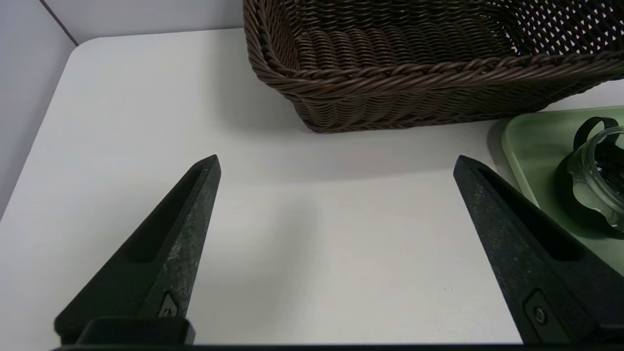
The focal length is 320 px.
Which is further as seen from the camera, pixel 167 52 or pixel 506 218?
pixel 167 52

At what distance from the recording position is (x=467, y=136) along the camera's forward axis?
28.6 centimetres

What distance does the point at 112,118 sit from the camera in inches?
12.05

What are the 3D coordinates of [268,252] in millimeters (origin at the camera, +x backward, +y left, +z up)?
(-238, 30, -60)

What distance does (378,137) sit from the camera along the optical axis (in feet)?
0.94

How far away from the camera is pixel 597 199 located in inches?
8.32

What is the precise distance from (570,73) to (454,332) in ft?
0.60

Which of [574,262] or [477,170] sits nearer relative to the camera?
[574,262]

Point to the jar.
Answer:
(597, 170)

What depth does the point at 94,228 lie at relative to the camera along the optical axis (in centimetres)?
25.1

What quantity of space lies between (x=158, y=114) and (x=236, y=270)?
0.581 ft

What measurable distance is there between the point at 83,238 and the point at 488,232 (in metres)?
0.28

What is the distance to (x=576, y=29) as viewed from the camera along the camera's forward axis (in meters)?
0.27

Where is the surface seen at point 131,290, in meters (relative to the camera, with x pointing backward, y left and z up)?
(-0.065, 0.037, -0.025)

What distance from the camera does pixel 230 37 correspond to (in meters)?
0.36

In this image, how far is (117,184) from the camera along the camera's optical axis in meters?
0.27

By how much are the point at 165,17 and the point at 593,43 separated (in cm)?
41.2

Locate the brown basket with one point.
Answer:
(390, 72)

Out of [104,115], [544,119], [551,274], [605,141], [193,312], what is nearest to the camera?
[551,274]
